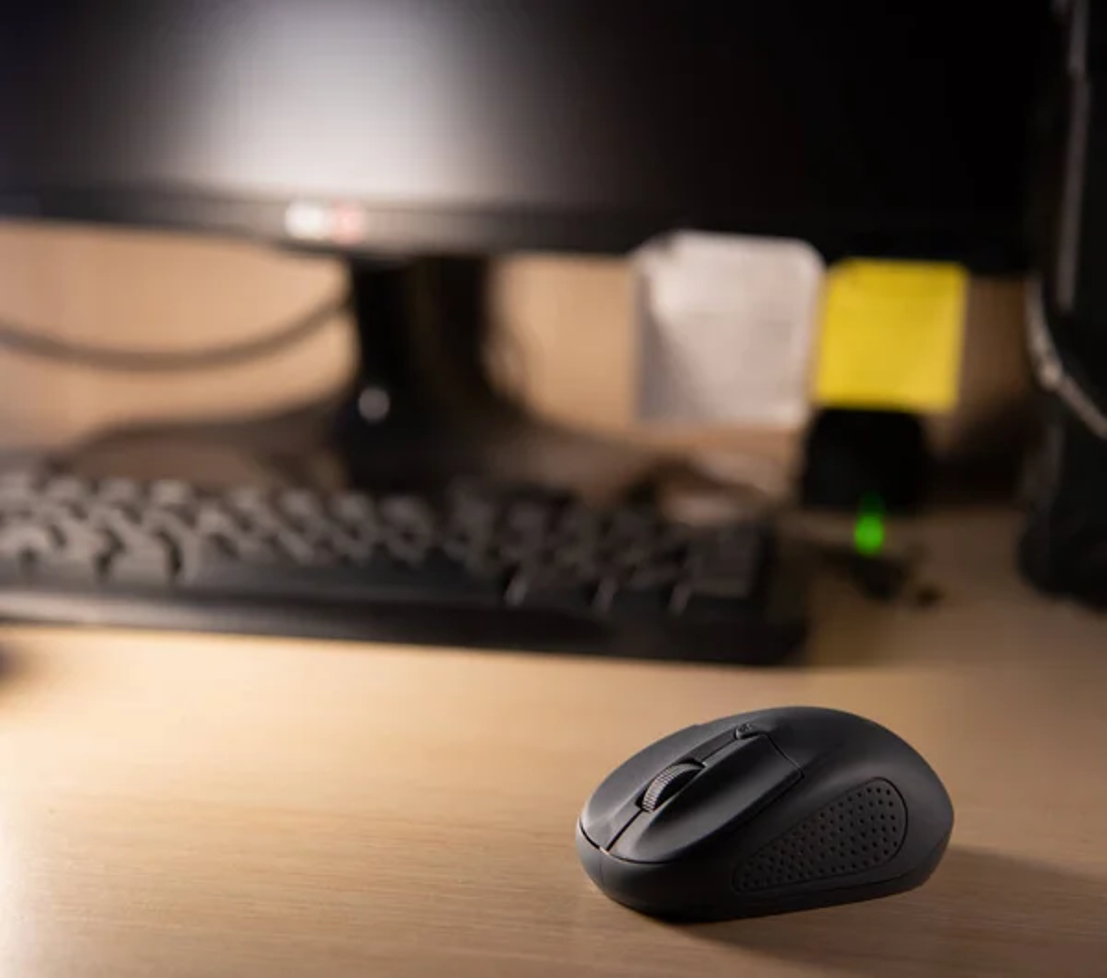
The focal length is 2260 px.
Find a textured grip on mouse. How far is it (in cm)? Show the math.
Pixel: (833, 842)
Edges: (735, 886), (904, 807)
Apparent span = sqrt((904 - 735)**2 + (886 - 807)**2) = 187 px
Physical span ~ 5.4 cm
Distance from the camera = focal length * physical span / apparent span = 2260 * 5.4 / 187 = 65.3 cm
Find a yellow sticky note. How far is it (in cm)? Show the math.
Pixel: (892, 336)
Edges: (847, 406), (938, 264)
Apparent span = sqrt((938 - 847)**2 + (406 - 264)**2) = 169 px
Physical span ~ 7.4 cm
Distance from the camera = focal length * physical span / apparent span = 2260 * 7.4 / 169 = 99.0 cm
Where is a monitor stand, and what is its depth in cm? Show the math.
Pixel: (388, 408)
Edges: (67, 458), (654, 453)
Apparent span = sqrt((654 - 67)**2 + (458 - 453)**2) = 587 px
Physical span ~ 26.6 cm
Distance from the camera = focal length * physical span / apparent span = 2260 * 26.6 / 587 = 102.4 cm
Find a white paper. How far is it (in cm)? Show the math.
Pixel: (727, 329)
Edges: (705, 421), (748, 237)
Apparent span = sqrt((748 - 705)**2 + (421 - 237)**2) = 189 px
Physical span ~ 8.3 cm
Distance from the camera = focal length * physical span / apparent span = 2260 * 8.3 / 189 = 99.2 cm
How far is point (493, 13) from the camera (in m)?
0.918
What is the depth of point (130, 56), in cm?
94.6
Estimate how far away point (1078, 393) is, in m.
0.862
